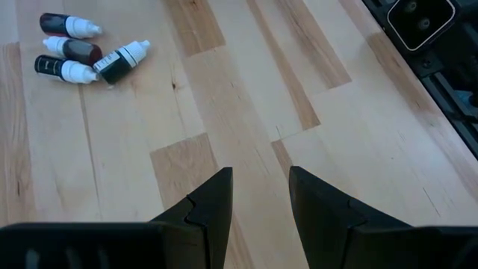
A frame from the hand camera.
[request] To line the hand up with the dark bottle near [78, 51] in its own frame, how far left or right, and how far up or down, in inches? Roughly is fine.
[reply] 6 inches to the left; 2 inches up
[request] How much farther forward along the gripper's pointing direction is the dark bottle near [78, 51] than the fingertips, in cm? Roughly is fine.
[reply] 11 centimetres
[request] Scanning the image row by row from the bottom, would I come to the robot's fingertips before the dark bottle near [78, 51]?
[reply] yes
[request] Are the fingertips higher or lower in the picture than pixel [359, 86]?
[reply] lower
